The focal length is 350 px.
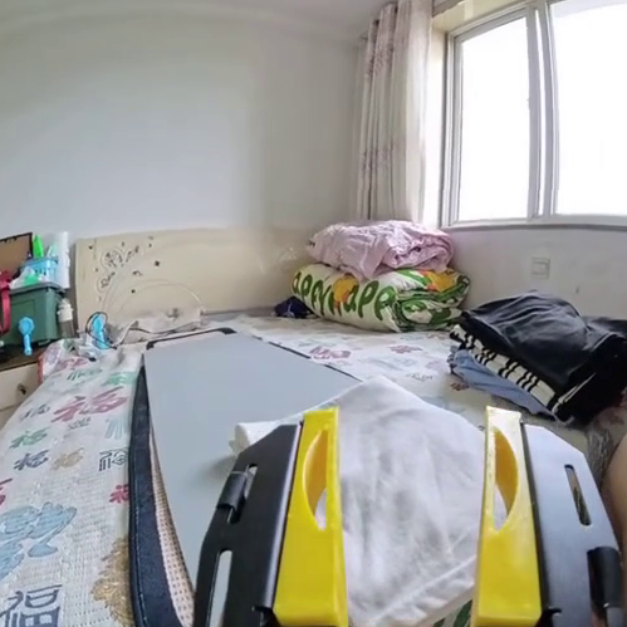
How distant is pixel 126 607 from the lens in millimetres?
267

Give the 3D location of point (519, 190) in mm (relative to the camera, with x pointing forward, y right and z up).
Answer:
(2055, 1291, 895)

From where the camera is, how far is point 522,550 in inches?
2.08

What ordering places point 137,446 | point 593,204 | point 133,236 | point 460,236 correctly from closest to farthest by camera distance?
point 137,446 < point 593,204 < point 460,236 < point 133,236

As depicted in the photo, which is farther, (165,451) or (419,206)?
(419,206)

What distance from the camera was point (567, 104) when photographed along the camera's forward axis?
1672mm

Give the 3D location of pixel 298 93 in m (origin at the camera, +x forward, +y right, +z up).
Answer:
(3.010, -0.245, 1.998)

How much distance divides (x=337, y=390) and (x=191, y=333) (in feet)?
5.044

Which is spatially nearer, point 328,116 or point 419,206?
point 419,206

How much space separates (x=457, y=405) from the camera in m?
0.769

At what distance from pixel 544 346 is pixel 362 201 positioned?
2.482 meters

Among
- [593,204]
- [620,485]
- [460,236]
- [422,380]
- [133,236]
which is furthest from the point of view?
[133,236]

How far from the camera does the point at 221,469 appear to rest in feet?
1.765

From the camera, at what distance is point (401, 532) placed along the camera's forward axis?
31.7 cm

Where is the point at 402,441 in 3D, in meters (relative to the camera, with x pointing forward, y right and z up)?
(0.472, 0.125, -0.183)

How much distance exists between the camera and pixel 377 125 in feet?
8.987

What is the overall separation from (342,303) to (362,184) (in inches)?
51.93

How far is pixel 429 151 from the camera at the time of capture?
98.46 inches

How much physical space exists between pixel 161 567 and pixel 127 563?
0.221ft

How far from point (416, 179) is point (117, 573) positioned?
8.788ft

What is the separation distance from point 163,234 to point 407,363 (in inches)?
88.57

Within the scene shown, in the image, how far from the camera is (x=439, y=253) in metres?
2.106

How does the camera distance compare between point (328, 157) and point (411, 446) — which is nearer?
point (411, 446)
